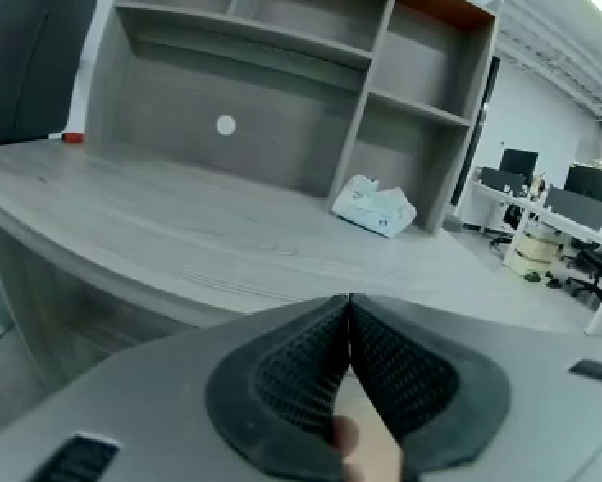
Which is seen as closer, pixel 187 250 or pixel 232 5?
pixel 187 250

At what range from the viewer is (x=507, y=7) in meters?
1.186

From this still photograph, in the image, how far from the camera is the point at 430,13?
38.3cm

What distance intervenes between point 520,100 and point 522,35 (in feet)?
3.398

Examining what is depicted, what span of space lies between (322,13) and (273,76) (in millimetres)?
199

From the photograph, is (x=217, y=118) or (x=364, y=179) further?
(x=217, y=118)

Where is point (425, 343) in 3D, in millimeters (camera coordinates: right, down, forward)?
(37, 34, 72)

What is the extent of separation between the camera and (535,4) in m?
1.005

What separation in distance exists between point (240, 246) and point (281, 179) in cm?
33.7

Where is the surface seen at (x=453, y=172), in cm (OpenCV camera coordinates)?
(34.3, -14.1, 47.8)

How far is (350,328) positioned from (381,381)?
1.07 inches

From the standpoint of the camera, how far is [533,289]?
71.27 inches

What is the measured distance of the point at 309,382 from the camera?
0.307ft

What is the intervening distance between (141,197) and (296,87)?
1.342 feet

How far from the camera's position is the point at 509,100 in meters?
2.390

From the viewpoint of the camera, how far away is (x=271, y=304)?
0.800ft

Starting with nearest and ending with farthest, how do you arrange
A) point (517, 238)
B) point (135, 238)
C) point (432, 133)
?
1. point (135, 238)
2. point (432, 133)
3. point (517, 238)

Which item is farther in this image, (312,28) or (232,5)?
(312,28)

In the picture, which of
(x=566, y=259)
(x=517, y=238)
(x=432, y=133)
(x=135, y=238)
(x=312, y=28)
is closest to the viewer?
(x=135, y=238)

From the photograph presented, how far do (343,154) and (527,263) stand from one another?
8.887 feet

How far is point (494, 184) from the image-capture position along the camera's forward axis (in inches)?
98.28

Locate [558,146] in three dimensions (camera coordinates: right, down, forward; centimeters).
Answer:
(420.1, -127.6, 255.0)

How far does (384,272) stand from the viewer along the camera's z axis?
34.2 cm
